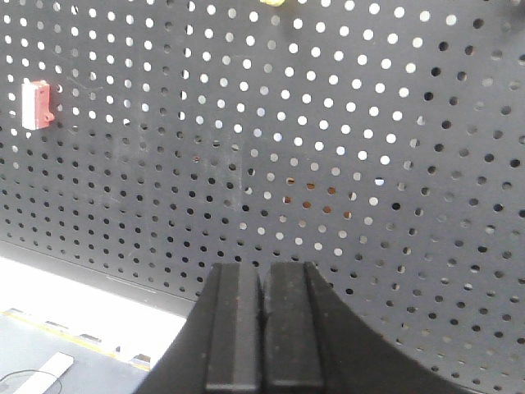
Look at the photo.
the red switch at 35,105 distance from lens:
34.3 centimetres.
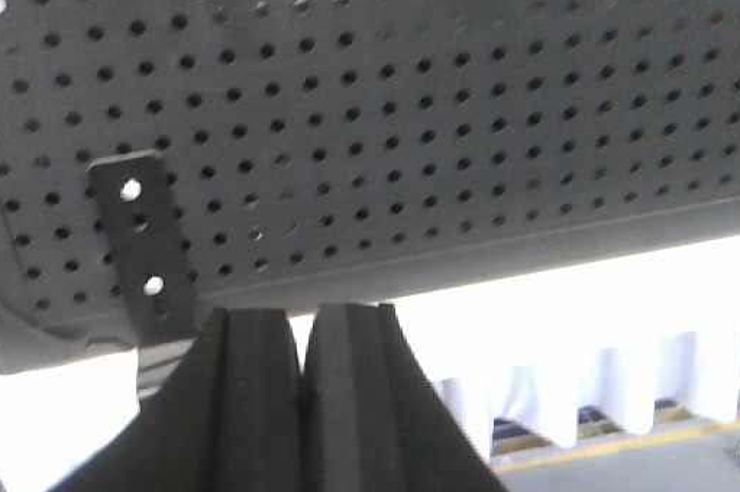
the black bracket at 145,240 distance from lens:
30.5 centimetres.
